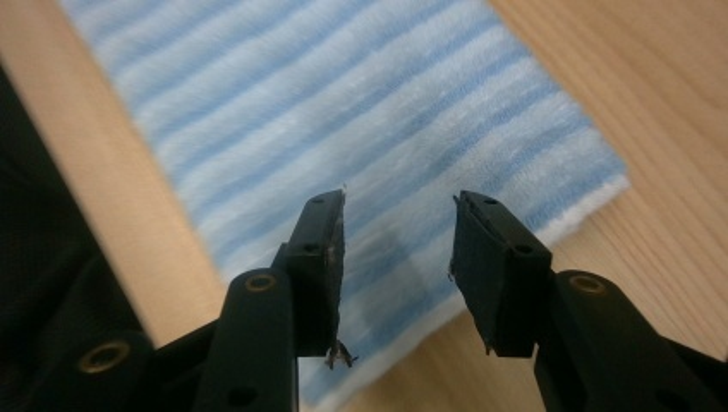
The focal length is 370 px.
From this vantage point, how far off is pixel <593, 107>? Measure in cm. 16.7 centimetres.
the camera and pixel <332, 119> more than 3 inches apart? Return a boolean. true
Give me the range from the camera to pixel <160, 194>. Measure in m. Pixel <160, 194> sits about 0.159 metres away.
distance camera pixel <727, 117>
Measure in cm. 16.6 centimetres, roughly.
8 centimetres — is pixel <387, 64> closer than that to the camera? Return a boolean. false
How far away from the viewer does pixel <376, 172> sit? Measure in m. Roughly 0.160 metres.
